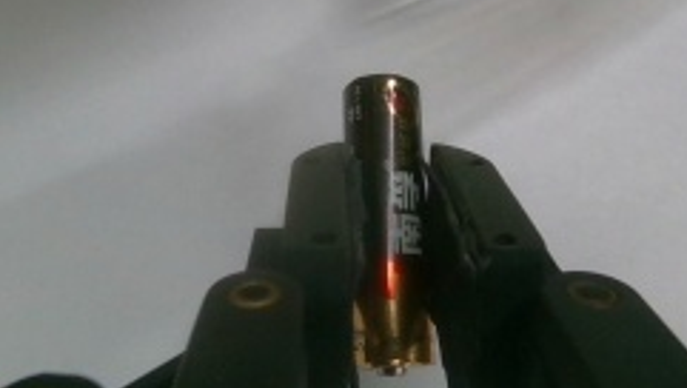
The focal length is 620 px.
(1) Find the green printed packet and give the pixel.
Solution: green printed packet not visible
(2) Which of the two, the spot at pixel (520, 1) or the spot at pixel (562, 303), is further from the camera?
Solution: the spot at pixel (520, 1)
(3) Can you tell if the spot at pixel (679, 206) is more than 100 millimeters away from the camera? (yes/no)
Solution: yes
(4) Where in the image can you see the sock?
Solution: no sock in view
